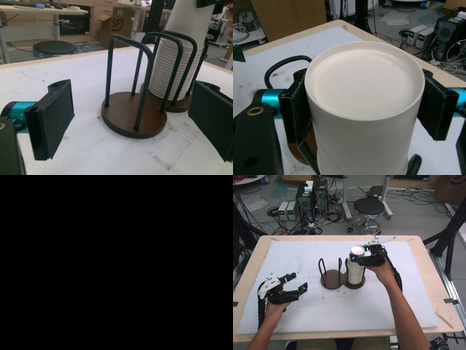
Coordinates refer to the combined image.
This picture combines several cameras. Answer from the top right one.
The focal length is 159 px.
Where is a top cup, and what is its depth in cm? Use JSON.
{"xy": [363, 106], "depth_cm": 7.3}
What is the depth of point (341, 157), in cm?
8.3
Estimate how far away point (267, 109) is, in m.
0.068
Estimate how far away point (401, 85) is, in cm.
8.1
